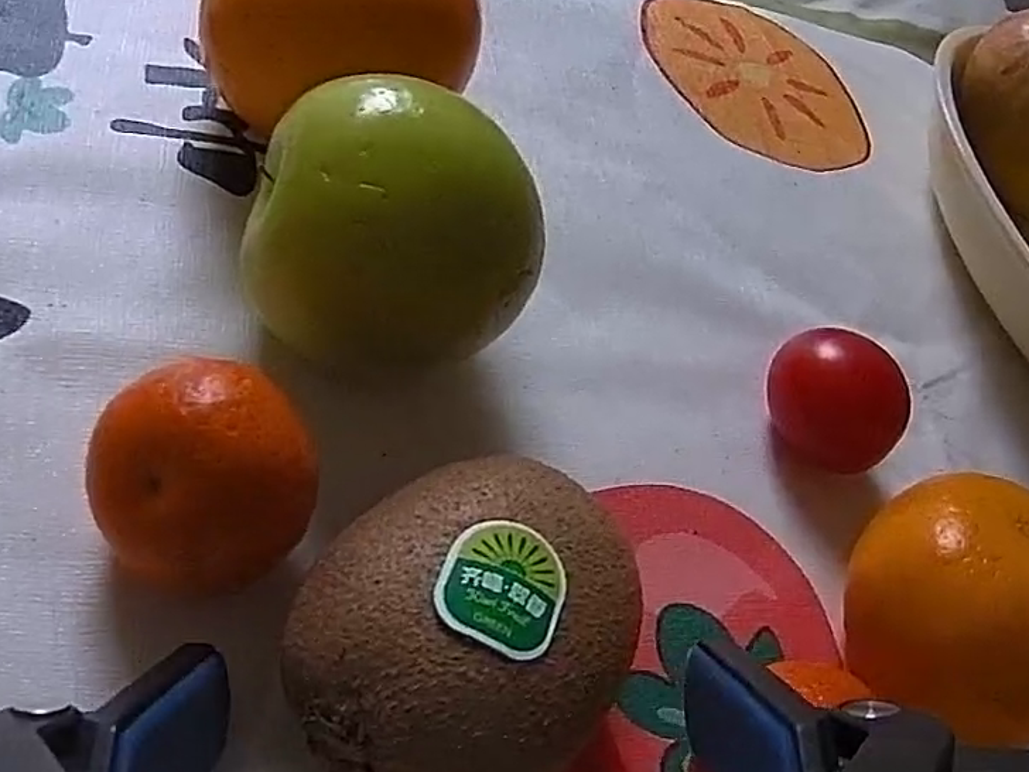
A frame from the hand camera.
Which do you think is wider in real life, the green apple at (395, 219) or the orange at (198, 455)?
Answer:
The green apple.
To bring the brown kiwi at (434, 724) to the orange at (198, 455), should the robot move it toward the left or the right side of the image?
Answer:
Left.
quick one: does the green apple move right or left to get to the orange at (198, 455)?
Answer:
Left.
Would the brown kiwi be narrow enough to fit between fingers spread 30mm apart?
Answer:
No.
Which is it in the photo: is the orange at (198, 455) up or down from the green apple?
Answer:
Down.
